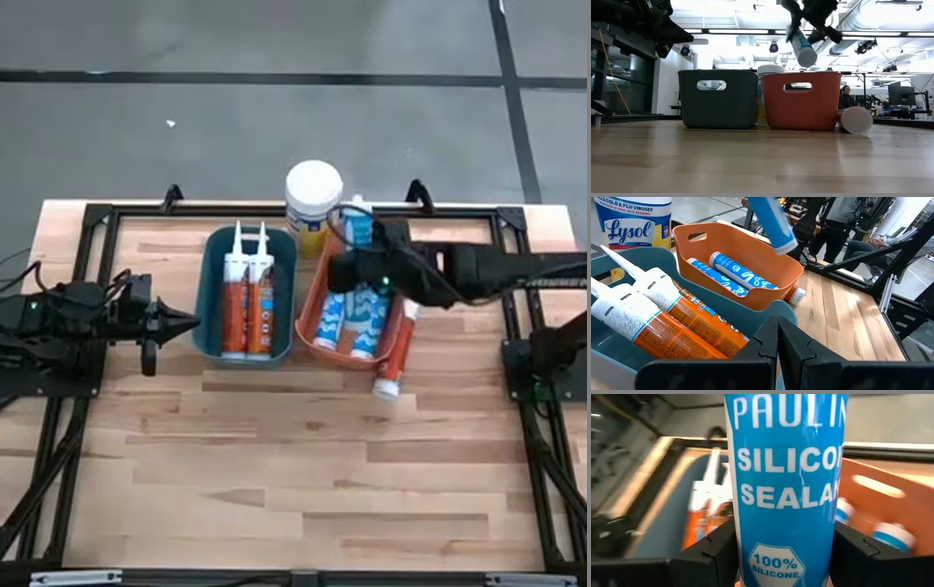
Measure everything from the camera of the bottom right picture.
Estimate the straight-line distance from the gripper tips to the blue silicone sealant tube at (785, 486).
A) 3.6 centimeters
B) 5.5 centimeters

B

